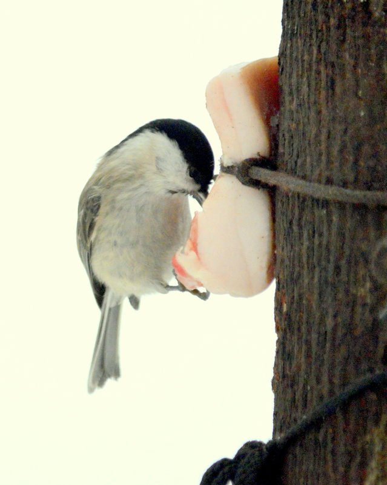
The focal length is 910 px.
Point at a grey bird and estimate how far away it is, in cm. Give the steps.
Position in the image: (137, 223)
Opposite edges: (89, 390), (171, 121)
Size in pixels = sqrt((171 - 89)^2 + (390 - 121)^2) = 281 px
Actual size: about 12.7 cm
Depth = focal length * actual size / size in pixels = 910 * 12.7 / 281 = 41.1 cm
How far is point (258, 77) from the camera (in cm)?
28.7
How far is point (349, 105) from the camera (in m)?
0.258
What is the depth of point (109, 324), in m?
0.487
